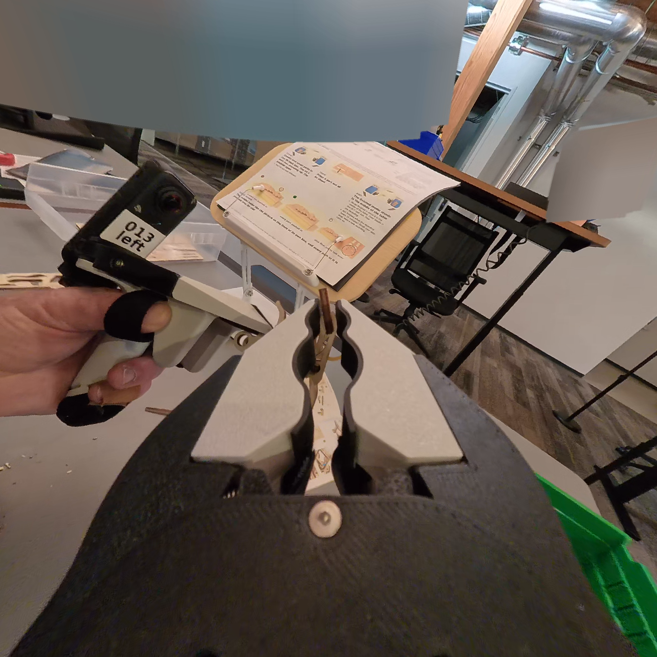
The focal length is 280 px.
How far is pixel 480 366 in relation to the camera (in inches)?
108.33

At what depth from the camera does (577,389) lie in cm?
346.7

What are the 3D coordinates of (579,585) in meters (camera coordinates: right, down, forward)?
(0.041, 0.042, 0.045)

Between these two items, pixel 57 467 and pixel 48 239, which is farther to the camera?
pixel 48 239

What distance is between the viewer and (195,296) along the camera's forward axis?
0.170m

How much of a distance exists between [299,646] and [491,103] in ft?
15.813

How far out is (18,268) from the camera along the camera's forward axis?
41.9 centimetres

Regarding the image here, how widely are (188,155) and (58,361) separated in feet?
19.436

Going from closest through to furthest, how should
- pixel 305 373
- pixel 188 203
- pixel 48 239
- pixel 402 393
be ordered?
1. pixel 402 393
2. pixel 305 373
3. pixel 188 203
4. pixel 48 239

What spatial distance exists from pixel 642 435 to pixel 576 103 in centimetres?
366.8

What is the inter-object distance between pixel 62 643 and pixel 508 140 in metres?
4.860

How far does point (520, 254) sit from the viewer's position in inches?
148.10

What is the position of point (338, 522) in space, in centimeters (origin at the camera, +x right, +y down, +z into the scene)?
(0.2, 3.6, 5.1)

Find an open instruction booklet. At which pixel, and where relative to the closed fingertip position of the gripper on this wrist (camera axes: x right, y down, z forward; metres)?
(327, 209), offset (-0.003, -0.191, 0.326)

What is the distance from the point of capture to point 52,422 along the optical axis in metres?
0.278

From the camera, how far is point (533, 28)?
2172 millimetres

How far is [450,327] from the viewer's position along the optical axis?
3.320 m

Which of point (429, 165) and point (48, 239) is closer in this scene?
point (48, 239)
